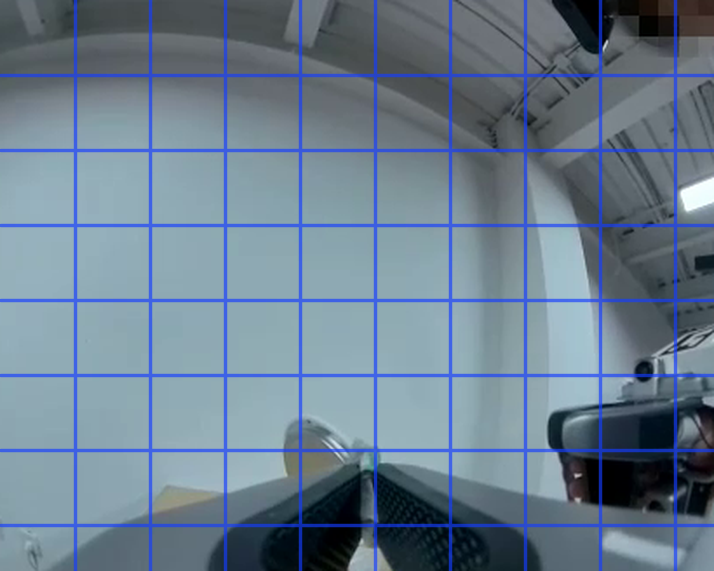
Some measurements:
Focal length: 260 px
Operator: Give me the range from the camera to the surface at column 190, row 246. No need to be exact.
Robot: 0.8 m
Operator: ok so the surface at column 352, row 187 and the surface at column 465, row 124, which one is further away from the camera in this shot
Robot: the surface at column 465, row 124
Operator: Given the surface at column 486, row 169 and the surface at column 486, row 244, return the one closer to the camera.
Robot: the surface at column 486, row 244
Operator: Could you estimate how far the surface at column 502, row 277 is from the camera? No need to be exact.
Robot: 1.3 m
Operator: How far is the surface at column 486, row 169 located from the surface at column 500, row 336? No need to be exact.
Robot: 1.0 m
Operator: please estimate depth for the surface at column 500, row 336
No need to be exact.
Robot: 1.2 m
